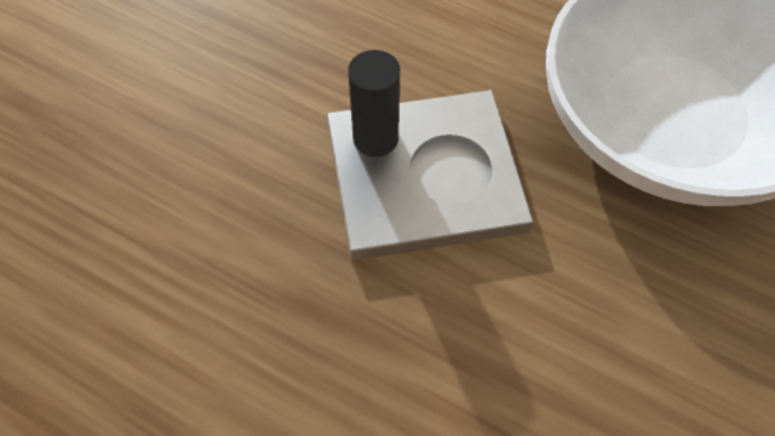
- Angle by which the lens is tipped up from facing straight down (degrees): 29 degrees
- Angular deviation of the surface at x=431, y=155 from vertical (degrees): 90 degrees
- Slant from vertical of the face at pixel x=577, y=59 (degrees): 56 degrees
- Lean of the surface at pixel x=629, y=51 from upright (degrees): 68 degrees
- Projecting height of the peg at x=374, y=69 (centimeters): 4.4 cm
